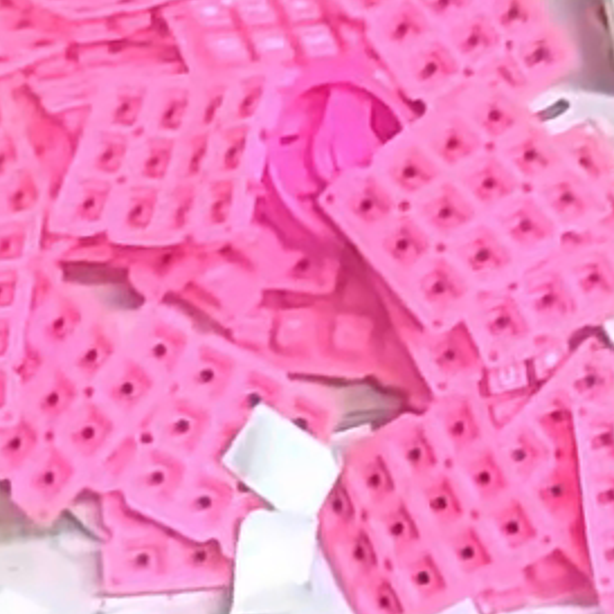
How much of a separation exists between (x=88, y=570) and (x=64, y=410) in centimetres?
4.7

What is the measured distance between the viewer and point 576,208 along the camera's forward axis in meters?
0.360

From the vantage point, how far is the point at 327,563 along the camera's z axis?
0.372 meters

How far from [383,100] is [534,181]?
0.050 meters

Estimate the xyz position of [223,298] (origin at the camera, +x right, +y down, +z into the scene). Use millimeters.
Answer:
(-23, -2, 382)

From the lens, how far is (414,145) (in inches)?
14.41

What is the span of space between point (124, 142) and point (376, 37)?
3.12 inches

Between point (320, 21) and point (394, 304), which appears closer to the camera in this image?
point (394, 304)

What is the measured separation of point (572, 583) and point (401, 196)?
0.117 metres

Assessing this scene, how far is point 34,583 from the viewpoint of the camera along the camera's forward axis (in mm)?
366

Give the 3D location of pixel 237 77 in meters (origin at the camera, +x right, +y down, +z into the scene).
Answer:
(-0.018, -0.059, 0.369)

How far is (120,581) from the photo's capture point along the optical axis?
36.5 centimetres

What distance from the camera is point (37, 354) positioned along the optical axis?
1.183 ft

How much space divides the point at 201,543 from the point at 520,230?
0.117m

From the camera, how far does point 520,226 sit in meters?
0.359

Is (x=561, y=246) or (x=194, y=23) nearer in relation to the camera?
(x=561, y=246)

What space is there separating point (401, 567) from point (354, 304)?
74 mm

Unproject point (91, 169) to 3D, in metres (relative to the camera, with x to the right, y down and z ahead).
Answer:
(-0.058, -0.037, 0.380)

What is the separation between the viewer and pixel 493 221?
1.175 ft

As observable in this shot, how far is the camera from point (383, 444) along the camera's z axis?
0.370m
